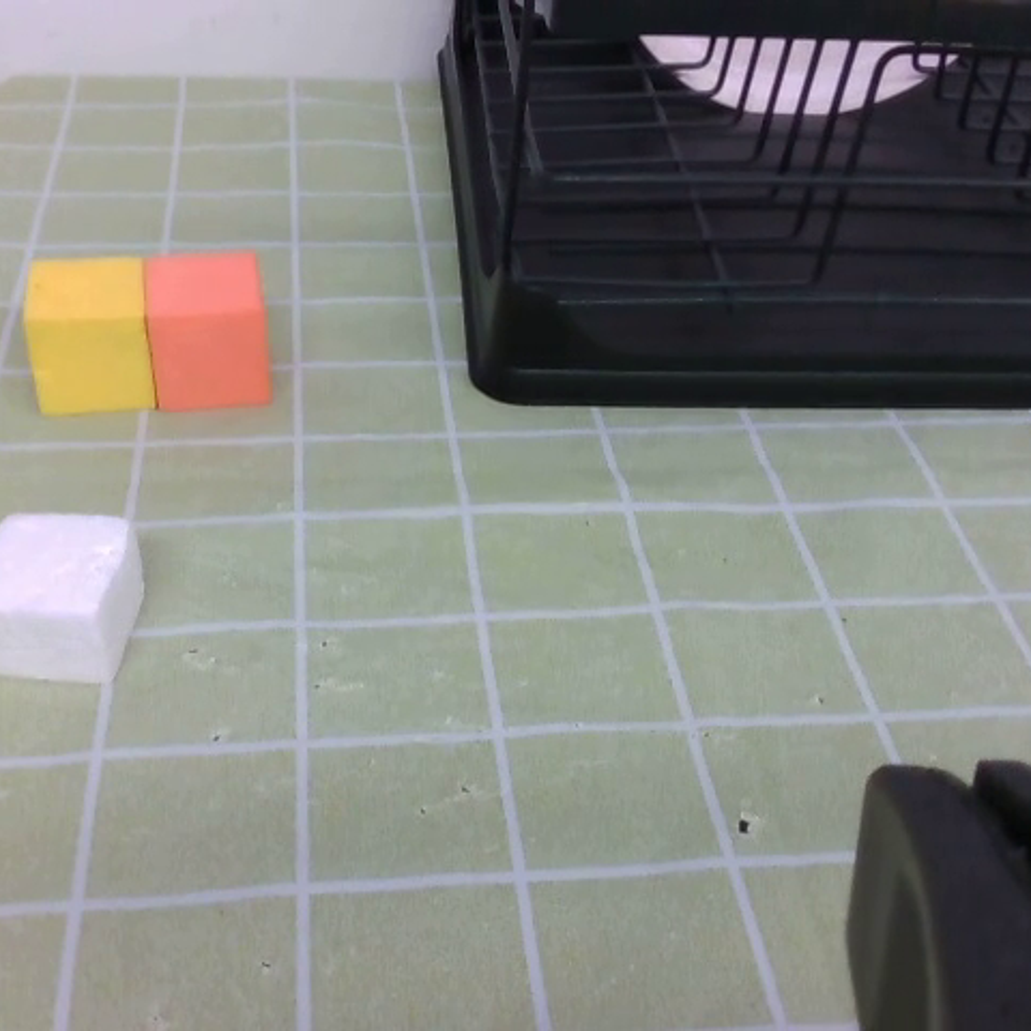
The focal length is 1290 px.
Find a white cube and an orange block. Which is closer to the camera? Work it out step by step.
White cube: at (54, 600), depth: about 32.0 cm
Orange block: at (207, 310), depth: about 40.4 cm
Depths: 32.0 < 40.4
Answer: white cube
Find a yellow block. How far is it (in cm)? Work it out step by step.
Location: (86, 306)
Opposite edges: (82, 260), (93, 412)
Apparent span = sqrt((93 - 82)^2 + (412 - 260)^2) = 152 px
Physical span: about 4.9 cm
Depth = focal length * physical span / apparent span = 1290 * 4.9 / 152 = 41.6 cm
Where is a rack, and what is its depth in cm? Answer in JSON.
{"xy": [937, 245], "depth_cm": 47.3}
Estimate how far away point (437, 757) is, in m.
0.321
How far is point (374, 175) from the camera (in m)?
0.554
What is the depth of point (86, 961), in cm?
27.8
